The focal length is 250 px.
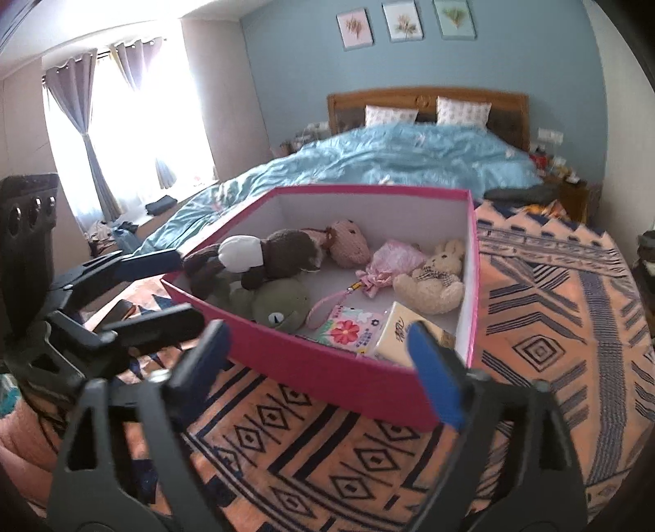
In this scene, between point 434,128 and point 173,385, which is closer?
point 173,385

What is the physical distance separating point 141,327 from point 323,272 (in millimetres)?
265

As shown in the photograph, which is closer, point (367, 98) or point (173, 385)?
point (173, 385)

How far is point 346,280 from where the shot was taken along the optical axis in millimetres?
316

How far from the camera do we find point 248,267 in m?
0.25

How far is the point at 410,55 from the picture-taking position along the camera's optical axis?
4.664 feet

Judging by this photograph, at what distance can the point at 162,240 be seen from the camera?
0.93 metres

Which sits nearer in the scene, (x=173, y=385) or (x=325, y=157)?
(x=173, y=385)

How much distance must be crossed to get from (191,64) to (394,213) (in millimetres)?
2640

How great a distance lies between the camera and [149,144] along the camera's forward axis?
180.0 cm

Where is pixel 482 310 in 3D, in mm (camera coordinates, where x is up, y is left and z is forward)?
(-61, -186, 236)

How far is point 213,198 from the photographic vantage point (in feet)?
3.75

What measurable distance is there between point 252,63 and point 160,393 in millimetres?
3147

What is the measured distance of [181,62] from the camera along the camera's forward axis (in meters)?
1.66

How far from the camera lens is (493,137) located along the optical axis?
3.873ft

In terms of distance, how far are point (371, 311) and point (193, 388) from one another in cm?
22.6

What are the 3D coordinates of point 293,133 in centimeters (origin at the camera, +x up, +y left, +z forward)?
(132.9, 25.6, 247.7)
